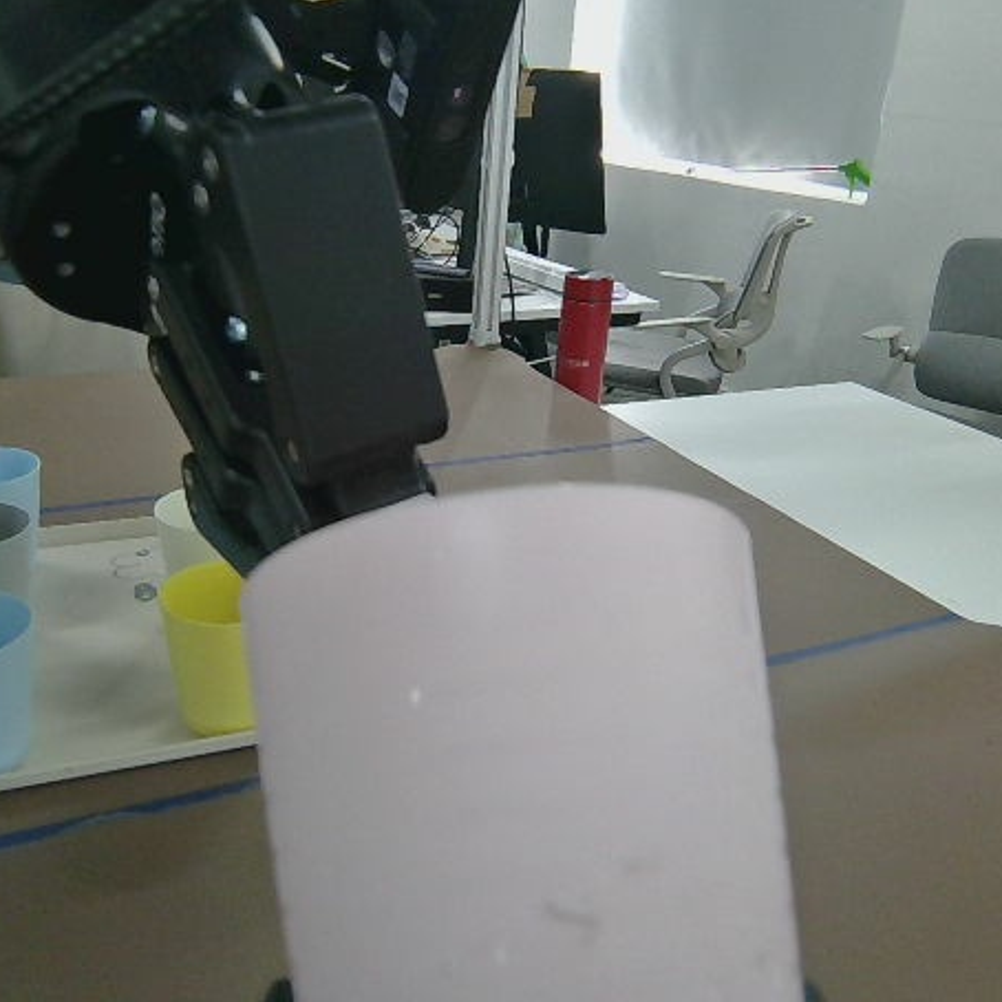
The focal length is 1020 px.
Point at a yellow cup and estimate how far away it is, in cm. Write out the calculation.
Position in the image: (199, 599)
Opposite edges: (198, 565), (214, 734)
Apparent span = sqrt((214 - 198)**2 + (734 - 565)**2) = 170 px
Real span ~ 9.6 cm
Distance = focal length * real span / apparent span = 1020 * 9.6 / 170 = 57.6 cm
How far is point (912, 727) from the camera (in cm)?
63.2
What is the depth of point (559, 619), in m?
0.113
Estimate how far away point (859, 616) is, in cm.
75.8
